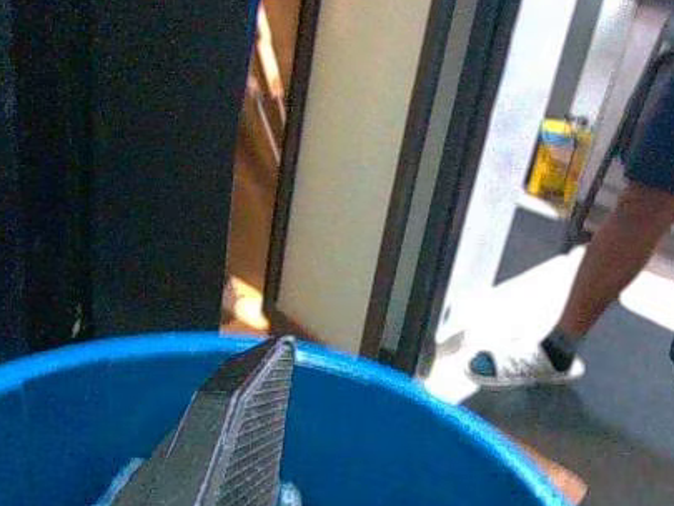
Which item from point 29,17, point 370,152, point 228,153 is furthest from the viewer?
point 370,152

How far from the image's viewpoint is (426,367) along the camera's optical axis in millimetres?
1257

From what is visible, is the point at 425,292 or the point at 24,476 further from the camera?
the point at 425,292

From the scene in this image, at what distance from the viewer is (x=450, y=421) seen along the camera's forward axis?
13.22 inches

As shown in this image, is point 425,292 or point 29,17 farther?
point 425,292

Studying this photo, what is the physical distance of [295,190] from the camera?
1.237 m

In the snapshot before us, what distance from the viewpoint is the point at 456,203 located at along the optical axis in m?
1.117

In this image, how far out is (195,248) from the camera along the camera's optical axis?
0.402m

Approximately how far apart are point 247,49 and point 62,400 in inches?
7.92

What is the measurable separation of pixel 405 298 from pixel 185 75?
2.879 ft

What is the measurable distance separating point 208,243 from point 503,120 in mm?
829

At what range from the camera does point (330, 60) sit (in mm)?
1120

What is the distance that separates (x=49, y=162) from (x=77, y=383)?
102 mm

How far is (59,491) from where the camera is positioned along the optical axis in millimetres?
335

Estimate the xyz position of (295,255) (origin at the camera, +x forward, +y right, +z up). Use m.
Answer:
(1.267, -0.075, -0.005)

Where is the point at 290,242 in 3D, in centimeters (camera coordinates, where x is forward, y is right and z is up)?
(126.9, -8.4, 2.0)

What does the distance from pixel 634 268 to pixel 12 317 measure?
3.600ft

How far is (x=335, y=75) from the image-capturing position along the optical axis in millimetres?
1119

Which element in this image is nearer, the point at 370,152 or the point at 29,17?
the point at 29,17

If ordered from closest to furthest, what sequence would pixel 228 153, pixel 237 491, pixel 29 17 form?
pixel 237 491
pixel 29 17
pixel 228 153

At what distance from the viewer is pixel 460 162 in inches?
42.69

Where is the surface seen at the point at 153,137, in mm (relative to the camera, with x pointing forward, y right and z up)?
(346, -90, 57)

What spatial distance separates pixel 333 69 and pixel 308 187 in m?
0.211
